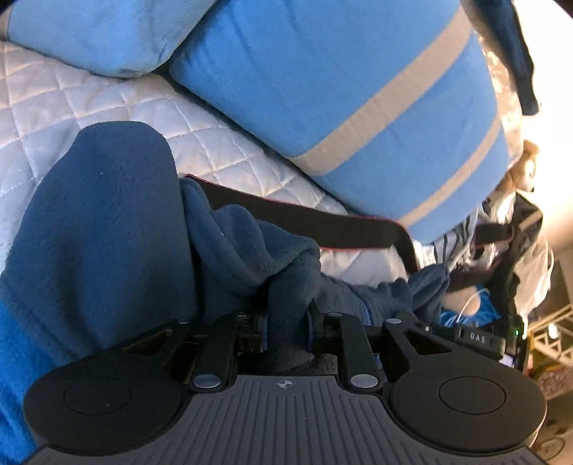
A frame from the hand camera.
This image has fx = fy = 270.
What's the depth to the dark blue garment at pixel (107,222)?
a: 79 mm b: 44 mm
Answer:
a
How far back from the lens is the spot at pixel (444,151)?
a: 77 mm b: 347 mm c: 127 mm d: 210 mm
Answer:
b
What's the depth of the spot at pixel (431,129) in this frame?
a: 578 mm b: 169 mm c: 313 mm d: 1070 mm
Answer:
c
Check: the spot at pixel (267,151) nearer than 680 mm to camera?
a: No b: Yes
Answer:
b
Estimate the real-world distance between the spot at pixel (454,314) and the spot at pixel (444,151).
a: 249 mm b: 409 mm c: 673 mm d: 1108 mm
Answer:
b
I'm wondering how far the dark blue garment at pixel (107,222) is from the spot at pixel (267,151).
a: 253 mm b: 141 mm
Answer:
a
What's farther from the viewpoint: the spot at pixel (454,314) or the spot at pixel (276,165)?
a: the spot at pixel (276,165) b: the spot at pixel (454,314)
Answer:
b
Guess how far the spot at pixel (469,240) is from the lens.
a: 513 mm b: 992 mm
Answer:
a
